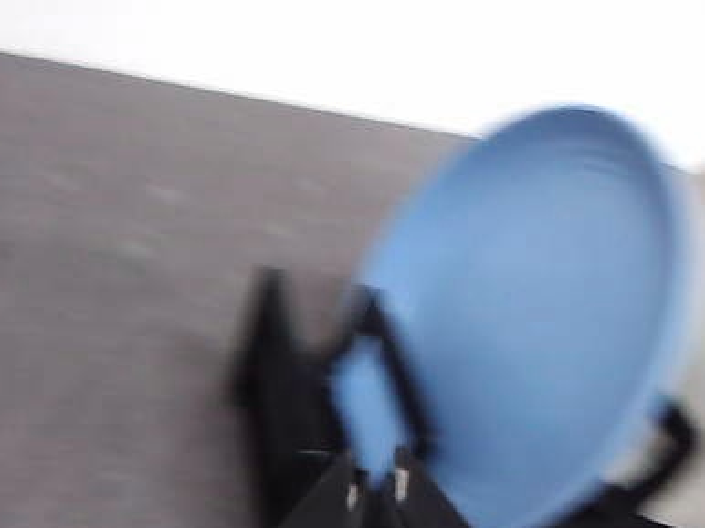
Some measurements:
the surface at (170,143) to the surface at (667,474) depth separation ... 23.8 centimetres
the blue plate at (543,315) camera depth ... 38.7 centimetres
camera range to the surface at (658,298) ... 32.4 centimetres
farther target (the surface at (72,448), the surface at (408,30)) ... the surface at (408,30)
